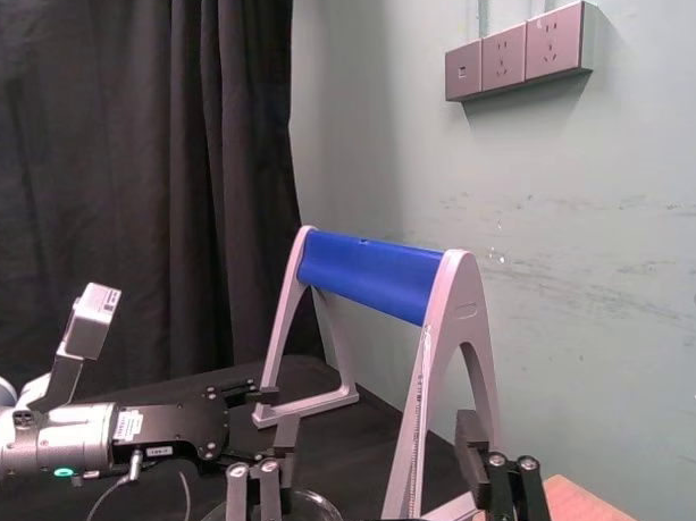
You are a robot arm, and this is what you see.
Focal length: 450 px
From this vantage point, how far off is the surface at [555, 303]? 28.5 in
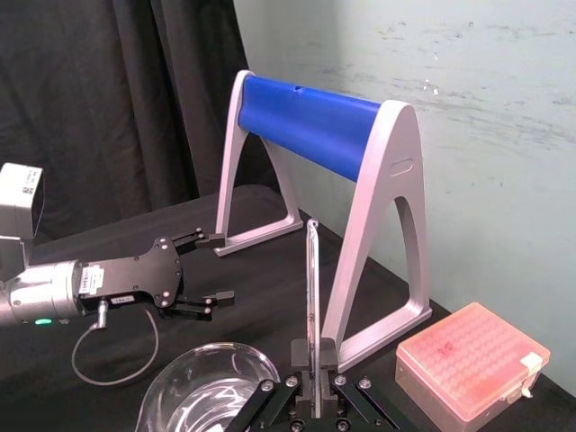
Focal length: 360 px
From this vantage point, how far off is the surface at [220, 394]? 10.8 in
